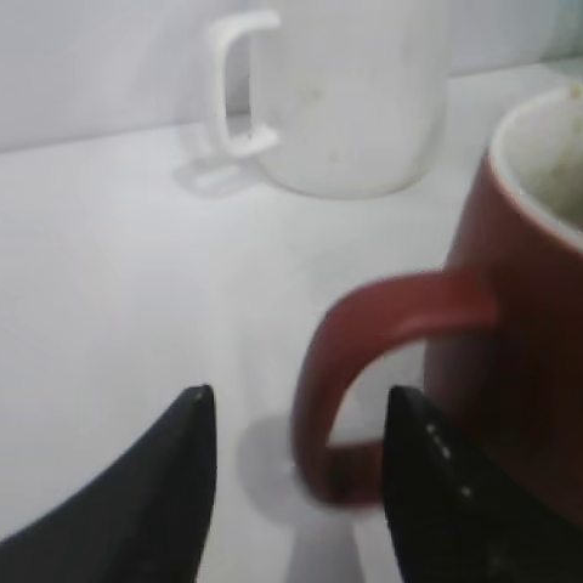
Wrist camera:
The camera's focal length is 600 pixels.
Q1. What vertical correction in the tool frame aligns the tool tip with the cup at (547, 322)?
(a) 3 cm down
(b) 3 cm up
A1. (b) 3 cm up

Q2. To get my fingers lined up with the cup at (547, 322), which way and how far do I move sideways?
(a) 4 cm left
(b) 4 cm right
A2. (b) 4 cm right

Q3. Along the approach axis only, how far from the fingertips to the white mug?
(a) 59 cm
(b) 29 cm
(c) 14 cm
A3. (c) 14 cm

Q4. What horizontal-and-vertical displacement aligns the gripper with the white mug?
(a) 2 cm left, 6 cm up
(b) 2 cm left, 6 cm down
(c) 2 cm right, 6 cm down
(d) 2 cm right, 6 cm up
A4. (d) 2 cm right, 6 cm up

